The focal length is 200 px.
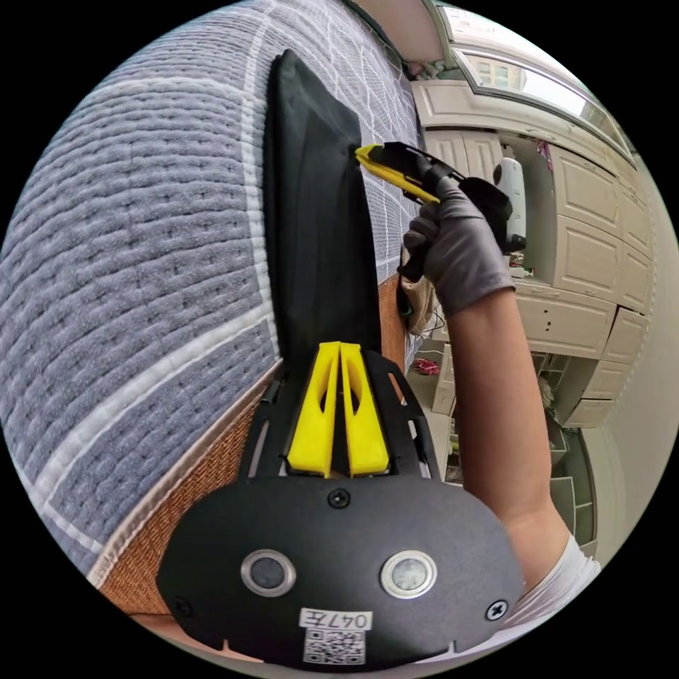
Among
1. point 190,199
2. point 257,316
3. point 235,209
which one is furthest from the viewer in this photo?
point 257,316

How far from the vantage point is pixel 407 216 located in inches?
39.21

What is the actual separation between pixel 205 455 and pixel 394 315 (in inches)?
33.34

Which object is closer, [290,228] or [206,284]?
[206,284]

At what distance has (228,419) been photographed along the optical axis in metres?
0.175

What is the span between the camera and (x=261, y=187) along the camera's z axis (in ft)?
0.539

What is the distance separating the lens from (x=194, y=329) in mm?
138

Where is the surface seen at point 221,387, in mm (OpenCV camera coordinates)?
(-115, 39, 166)

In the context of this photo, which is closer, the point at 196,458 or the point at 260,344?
the point at 196,458

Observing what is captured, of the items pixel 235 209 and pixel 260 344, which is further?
pixel 260 344

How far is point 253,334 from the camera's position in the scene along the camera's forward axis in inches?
7.78

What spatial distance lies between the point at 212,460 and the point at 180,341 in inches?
4.77

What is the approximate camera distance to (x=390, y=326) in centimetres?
83.1

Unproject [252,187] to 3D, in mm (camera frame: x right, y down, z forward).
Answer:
(-93, -163, 154)

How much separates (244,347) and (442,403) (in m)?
3.248

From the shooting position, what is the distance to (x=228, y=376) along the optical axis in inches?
6.84

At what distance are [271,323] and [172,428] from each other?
0.495 feet

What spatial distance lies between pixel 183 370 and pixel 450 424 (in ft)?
11.182

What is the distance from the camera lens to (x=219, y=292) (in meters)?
0.154

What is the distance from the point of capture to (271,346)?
0.227 m

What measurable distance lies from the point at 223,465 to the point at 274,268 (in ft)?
0.735

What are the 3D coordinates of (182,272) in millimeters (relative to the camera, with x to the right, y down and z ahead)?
(-124, -57, 118)

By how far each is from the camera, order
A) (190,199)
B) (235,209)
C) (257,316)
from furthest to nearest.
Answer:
1. (257,316)
2. (235,209)
3. (190,199)
